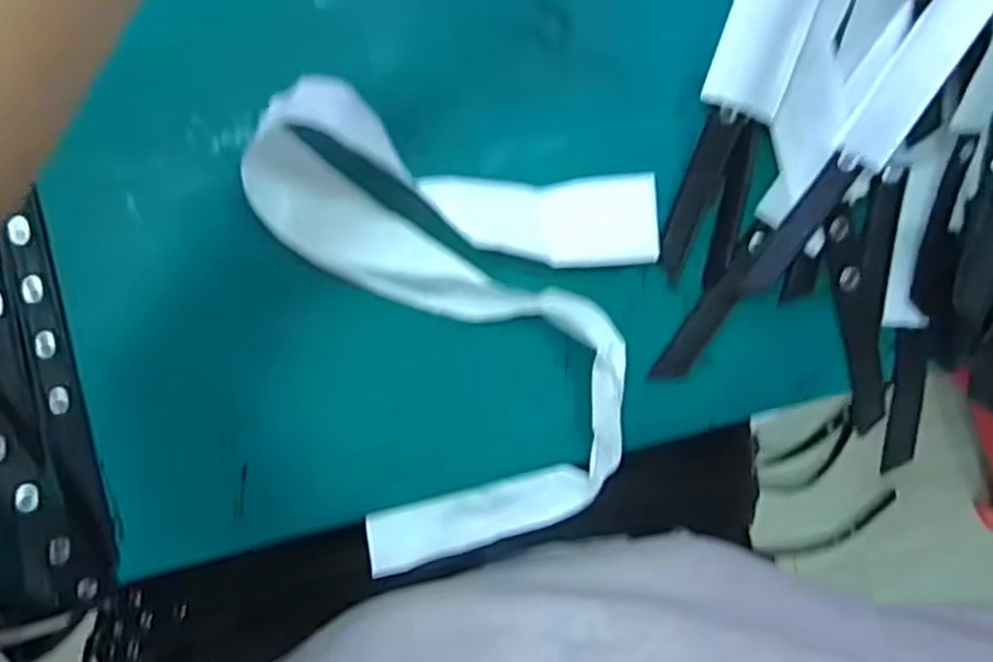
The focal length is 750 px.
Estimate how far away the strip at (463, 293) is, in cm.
41.1
